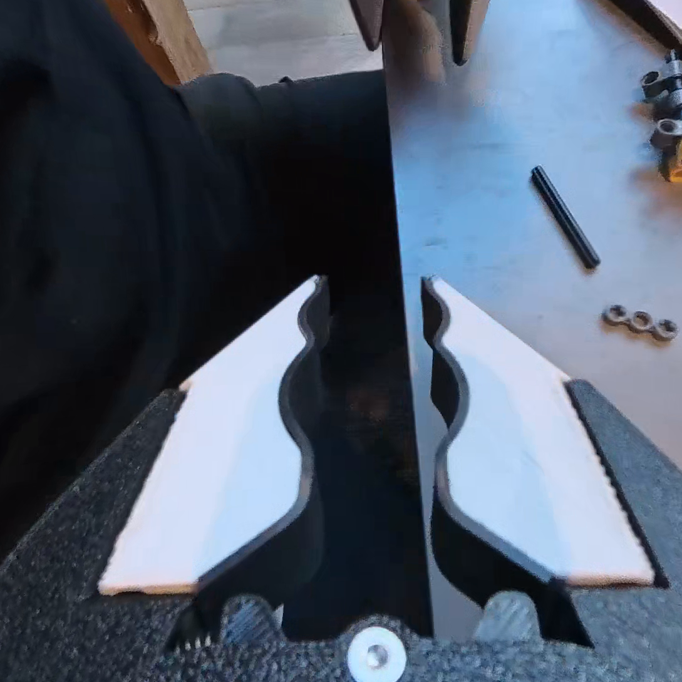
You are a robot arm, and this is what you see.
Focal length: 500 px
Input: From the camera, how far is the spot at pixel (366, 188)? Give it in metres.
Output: 0.366 m.
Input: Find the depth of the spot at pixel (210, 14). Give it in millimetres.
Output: 1336 mm.
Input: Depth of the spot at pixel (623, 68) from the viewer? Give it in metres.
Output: 0.207 m.
